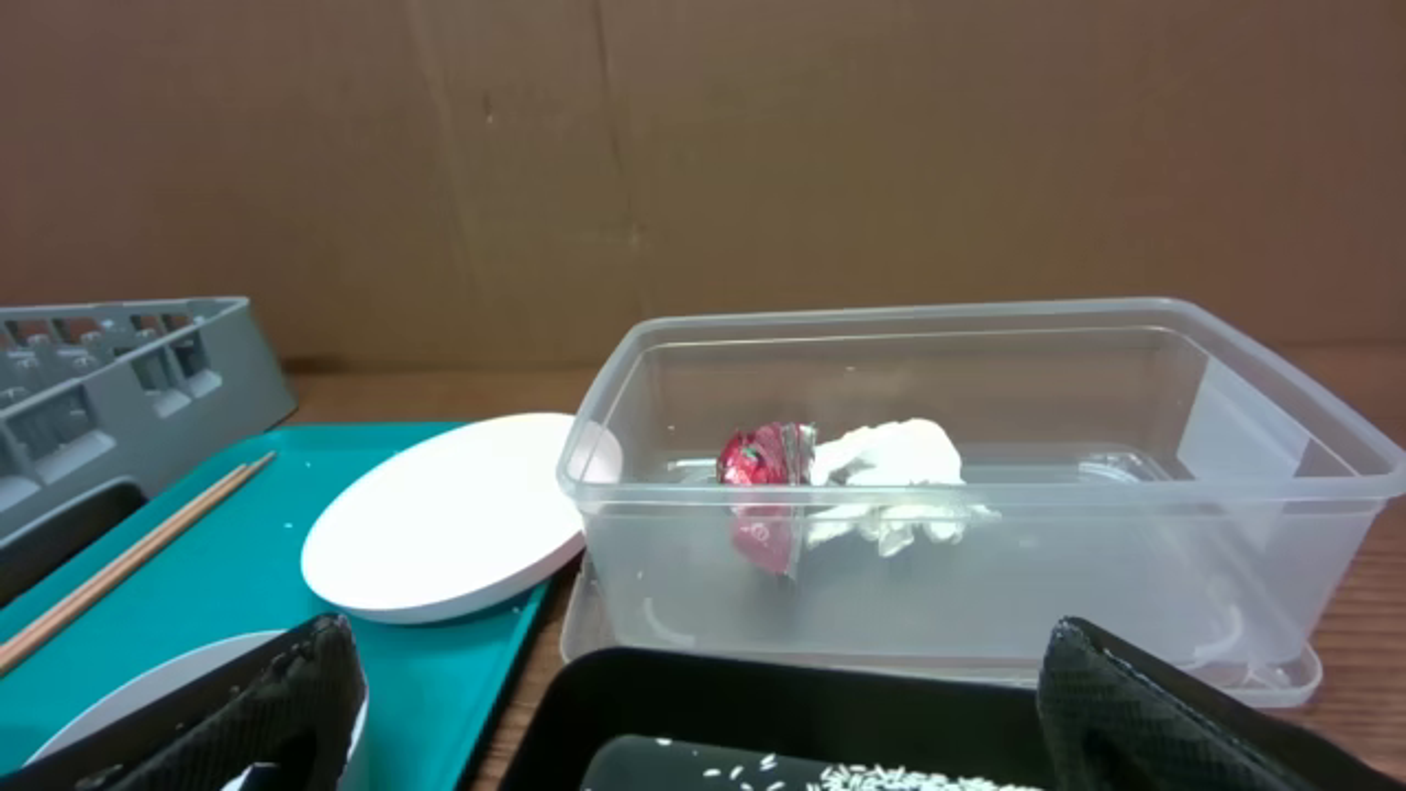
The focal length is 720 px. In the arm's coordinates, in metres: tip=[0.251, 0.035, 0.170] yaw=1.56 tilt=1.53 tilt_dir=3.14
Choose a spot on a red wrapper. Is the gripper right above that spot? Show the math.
Red wrapper: at (770, 453)
Spot straight below the gripper: below the picture
Error right in the picture ≈ 0.025 m
Error up in the picture ≈ 0.280 m
Picture right, in the arm's axes = (cos(yaw), sin(yaw)) = (cos(1.56), sin(1.56)) = (0.011, 1.000)
Picture up, in the arm's axes = (-sin(yaw), cos(yaw)) = (-1.000, 0.011)
Move = error right × picture right + error up × picture up = 0.025 × (0.011, 1.000) + 0.280 × (-1.000, 0.011) = (-0.280, 0.028) m
Target = tip + move = (0.251, 0.035) + (-0.280, 0.028) = (-0.029, 0.063) m
Length of the move = √((-0.280)² + 0.028²) = 0.281 m
Lined up (within 0.02 m)? 0.281 ≥ 0.02, so no
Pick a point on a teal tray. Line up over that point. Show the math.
Teal tray: at (216, 589)
Spot straight below the gripper: below the picture
Error right in the picture ≈ -0.299 m
Error up in the picture ≈ 0.241 m
Picture right, in the arm's axes = (cos(yaw), sin(yaw)) = (cos(1.56), sin(1.56)) = (0.011, 1.000)
Picture up, in the arm's axes = (-sin(yaw), cos(yaw)) = (-1.000, 0.011)
Move = error right × picture right + error up × picture up = -0.299 × (0.011, 1.000) + 0.241 × (-1.000, 0.011) = (-0.244, -0.296) m
Target = tip + move = (0.251, 0.035) + (-0.244, -0.296) = (0.007, -0.261) m
Length of the move = √((-0.244)² + (-0.296)²) = 0.384 m
Lined up before the move (within 0.02 m)? 0.384 ≥ 0.02, so no
